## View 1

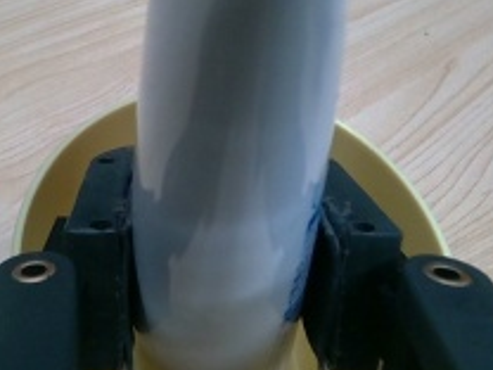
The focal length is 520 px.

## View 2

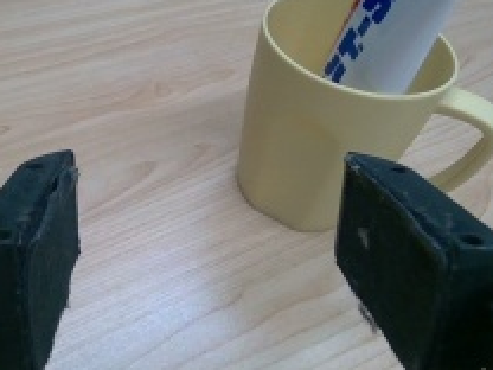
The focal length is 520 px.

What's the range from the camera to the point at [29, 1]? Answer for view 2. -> Around 382 millimetres.
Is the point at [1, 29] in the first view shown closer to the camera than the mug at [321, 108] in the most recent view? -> No.
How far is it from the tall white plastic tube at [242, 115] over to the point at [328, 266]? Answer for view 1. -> Around 35 millimetres.
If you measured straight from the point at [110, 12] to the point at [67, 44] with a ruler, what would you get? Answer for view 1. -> Around 35 millimetres.
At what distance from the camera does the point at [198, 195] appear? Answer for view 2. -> Around 290 millimetres.
